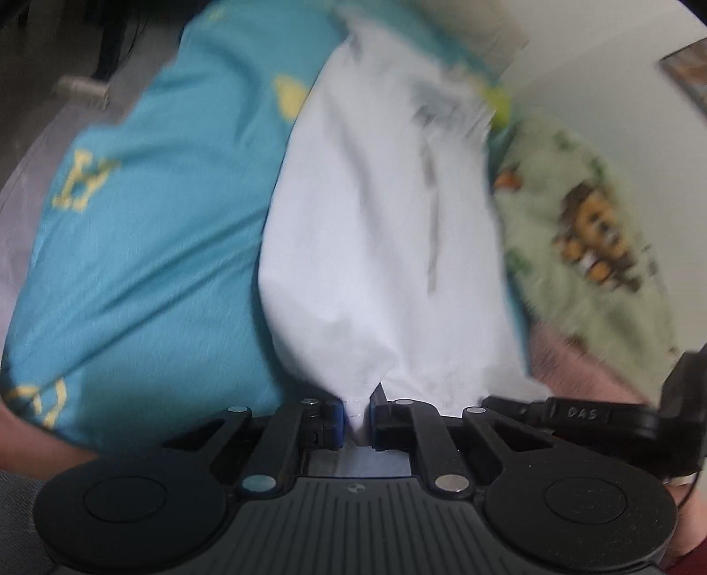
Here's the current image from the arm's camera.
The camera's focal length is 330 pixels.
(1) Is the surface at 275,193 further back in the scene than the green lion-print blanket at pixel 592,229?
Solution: No
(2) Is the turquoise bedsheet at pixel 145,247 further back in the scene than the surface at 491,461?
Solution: Yes
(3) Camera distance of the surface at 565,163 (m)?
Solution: 0.444 metres
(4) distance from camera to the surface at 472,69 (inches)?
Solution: 32.4 inches
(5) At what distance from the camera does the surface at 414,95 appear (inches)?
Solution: 15.2 inches
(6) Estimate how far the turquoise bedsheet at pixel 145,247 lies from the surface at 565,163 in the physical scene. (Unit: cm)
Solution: 59.8 centimetres
